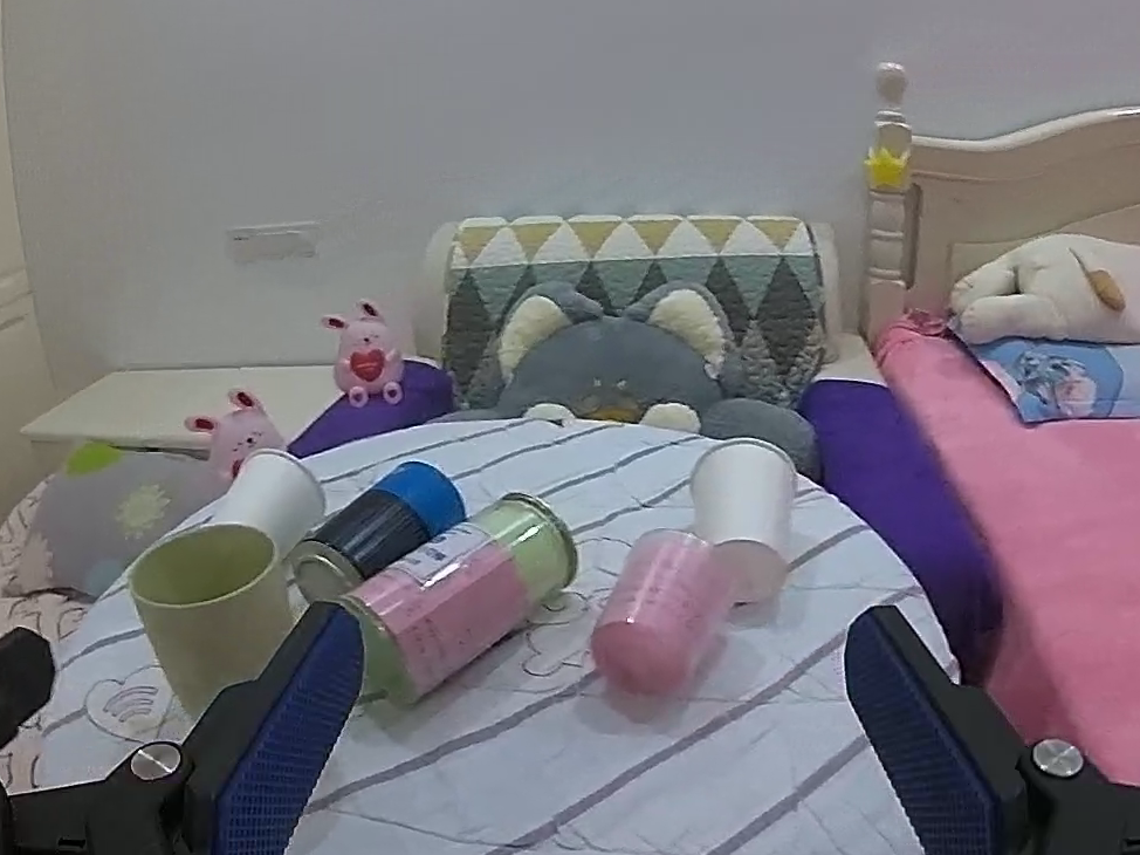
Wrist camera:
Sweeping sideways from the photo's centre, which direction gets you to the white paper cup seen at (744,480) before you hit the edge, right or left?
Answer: right
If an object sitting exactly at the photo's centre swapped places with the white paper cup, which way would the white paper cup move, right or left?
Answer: left
